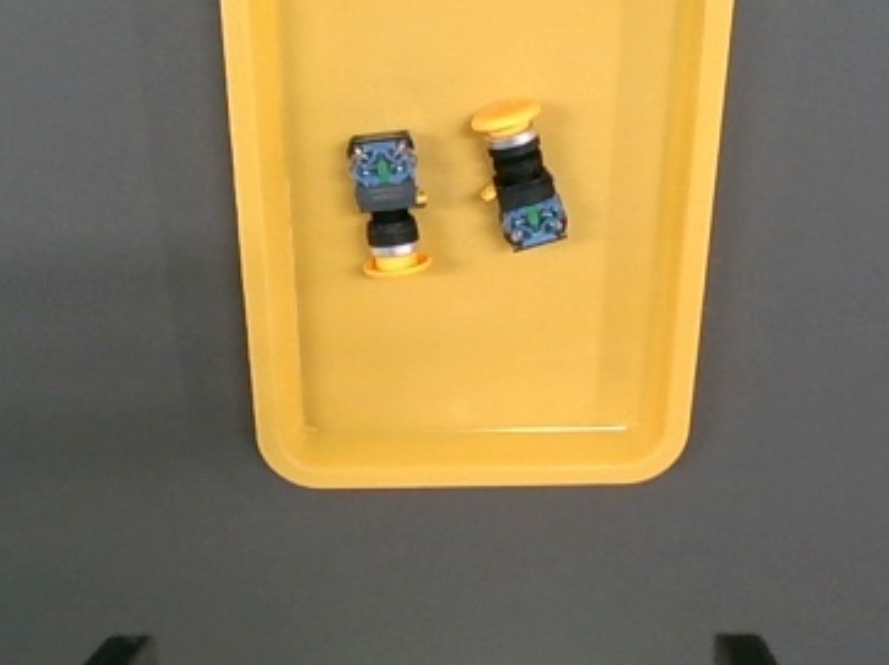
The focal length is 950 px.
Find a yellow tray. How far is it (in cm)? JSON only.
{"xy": [536, 366], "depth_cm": 59.9}
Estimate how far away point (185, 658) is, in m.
0.672
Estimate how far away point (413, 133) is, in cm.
54.0
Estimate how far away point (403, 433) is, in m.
0.612
